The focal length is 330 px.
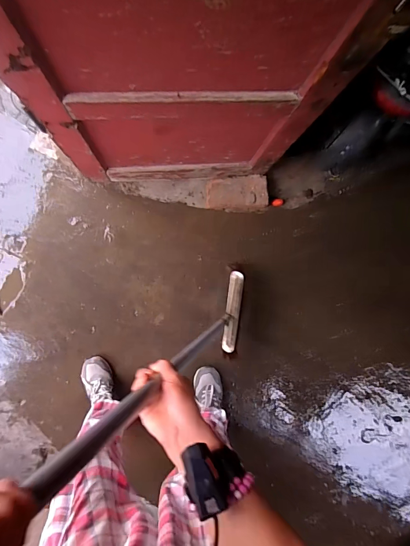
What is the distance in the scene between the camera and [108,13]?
49.4cm

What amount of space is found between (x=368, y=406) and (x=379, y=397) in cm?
5.8

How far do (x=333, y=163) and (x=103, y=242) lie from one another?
2.772 feet

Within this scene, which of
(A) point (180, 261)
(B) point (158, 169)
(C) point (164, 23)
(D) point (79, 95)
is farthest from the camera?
(A) point (180, 261)

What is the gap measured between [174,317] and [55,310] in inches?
17.02

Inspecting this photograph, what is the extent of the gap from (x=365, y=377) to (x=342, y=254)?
0.52m

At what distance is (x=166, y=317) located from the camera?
1276 mm

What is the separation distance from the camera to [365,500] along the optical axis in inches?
54.05

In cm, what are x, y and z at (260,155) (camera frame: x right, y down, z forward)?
(17.9, -37.6, 107.3)

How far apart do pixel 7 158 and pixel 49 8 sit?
966 mm

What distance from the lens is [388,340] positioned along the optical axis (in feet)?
4.39

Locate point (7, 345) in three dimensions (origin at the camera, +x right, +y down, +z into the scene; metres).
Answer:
(-0.716, 0.264, 1.213)

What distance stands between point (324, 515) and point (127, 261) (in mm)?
1278

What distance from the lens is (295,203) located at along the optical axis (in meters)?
1.33

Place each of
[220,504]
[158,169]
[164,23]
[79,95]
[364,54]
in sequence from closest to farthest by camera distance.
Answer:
[220,504] < [164,23] < [364,54] < [79,95] < [158,169]

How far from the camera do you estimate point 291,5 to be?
1.637 ft

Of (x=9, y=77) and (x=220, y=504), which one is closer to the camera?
(x=220, y=504)

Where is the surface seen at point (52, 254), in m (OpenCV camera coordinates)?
(-0.559, -0.069, 1.228)

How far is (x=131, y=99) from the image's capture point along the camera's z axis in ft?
2.30

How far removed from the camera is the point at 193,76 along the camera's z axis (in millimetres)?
650

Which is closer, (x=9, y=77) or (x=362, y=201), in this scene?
(x=9, y=77)

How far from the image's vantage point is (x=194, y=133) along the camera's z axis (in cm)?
91.4

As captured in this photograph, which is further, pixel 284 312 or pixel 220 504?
pixel 284 312
